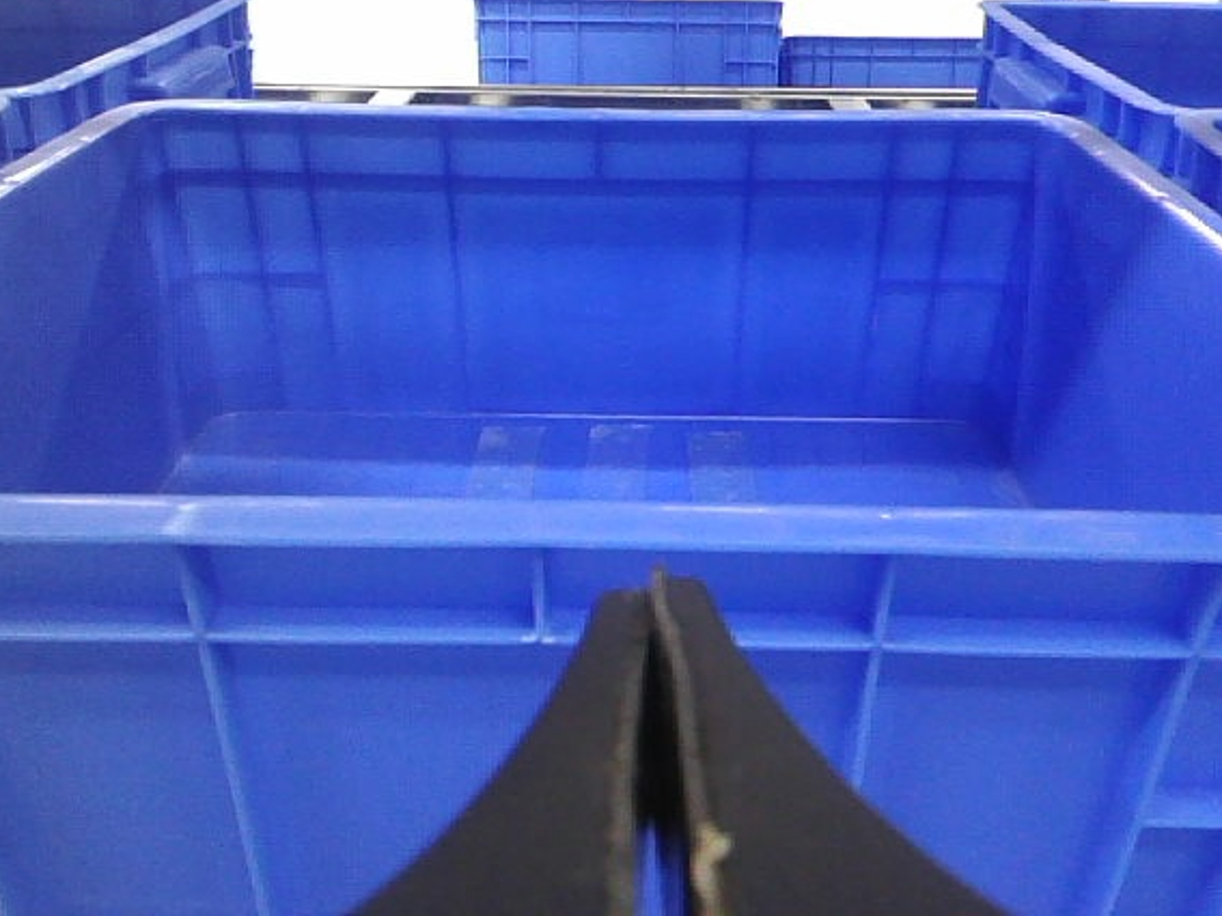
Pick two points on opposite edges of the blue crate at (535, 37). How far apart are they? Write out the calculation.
Actual size ≈ 38.4 cm
Edge pixels: (479, 40), (778, 44)
Size in pixels = √((778 − 479)² + (44 − 40)²) = 299 px
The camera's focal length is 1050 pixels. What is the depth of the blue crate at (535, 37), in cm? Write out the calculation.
Distance = focal length × actual size ÷ size in pixels = 1050 × 38.4 ÷ 299 = 134.8 cm
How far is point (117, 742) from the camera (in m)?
0.229
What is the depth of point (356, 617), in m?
0.212
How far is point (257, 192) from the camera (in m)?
0.481
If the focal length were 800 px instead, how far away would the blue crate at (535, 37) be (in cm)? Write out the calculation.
Distance = focal length × actual size ÷ size in pixels = 800 × 38.4 ÷ 299 = 102.7 cm
